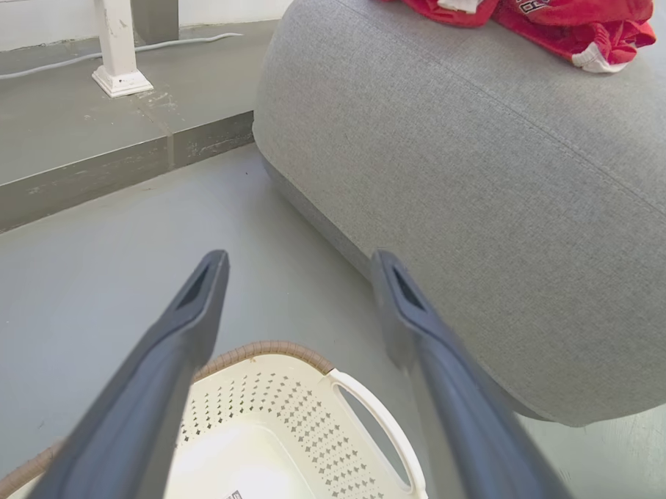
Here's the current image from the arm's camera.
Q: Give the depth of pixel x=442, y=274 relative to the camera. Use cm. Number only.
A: 37.9
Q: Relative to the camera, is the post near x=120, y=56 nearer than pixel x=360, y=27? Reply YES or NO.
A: NO.
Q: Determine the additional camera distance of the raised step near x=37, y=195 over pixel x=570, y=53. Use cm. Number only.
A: 9.0
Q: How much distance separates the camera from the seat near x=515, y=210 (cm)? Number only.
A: 31.2
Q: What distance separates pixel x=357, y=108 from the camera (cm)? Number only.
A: 36.3
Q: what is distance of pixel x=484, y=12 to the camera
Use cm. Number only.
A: 32.2
